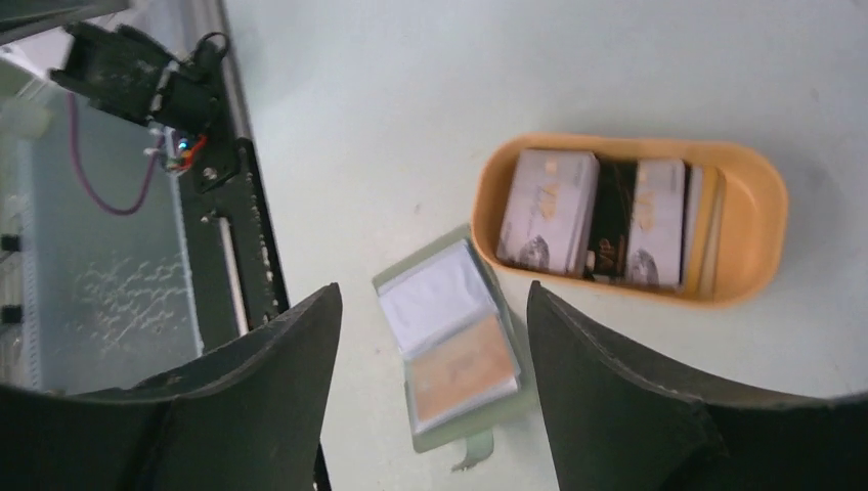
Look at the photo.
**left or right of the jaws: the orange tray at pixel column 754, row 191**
right

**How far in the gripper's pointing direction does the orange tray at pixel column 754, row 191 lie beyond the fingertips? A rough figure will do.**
about 120 millimetres

